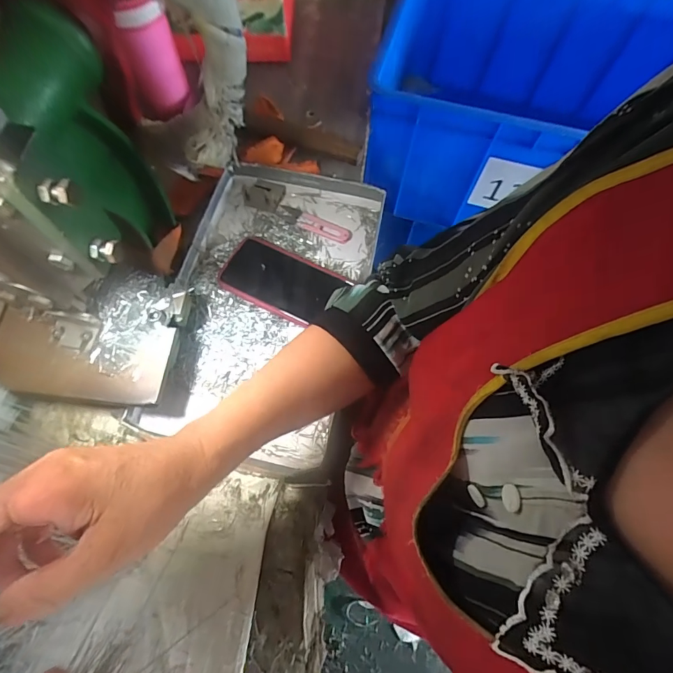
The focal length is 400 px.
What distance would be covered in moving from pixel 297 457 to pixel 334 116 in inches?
19.89

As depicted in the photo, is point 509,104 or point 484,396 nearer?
point 484,396

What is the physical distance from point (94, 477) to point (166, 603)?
23.8 centimetres

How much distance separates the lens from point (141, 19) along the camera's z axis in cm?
46.8

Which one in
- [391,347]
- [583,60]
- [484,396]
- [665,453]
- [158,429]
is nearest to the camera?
[665,453]

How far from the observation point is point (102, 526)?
7.84 inches

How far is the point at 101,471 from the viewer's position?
0.680 feet

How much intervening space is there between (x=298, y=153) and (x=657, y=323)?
1.739 ft

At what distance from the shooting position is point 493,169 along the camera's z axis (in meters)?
0.614

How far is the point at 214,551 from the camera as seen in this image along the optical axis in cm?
38.1

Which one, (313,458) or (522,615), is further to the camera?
(313,458)

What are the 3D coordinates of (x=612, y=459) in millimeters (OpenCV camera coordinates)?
(99, 44, 144)

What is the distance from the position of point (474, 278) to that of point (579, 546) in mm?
148

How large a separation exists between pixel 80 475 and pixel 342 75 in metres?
0.679

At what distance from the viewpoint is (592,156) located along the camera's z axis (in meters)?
0.186

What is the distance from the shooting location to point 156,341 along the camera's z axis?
383 mm

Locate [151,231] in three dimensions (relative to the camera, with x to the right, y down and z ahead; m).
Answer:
(-0.218, -0.123, 0.472)

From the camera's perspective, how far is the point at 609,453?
0.472ft

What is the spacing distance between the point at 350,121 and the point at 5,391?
0.554 m

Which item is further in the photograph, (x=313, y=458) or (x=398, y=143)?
(x=398, y=143)

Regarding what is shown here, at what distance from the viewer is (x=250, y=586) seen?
36.6 cm

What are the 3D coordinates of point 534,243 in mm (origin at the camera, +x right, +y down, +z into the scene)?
(98, -46, 199)

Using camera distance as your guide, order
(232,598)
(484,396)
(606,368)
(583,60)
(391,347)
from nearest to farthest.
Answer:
(606,368) < (484,396) < (391,347) < (232,598) < (583,60)
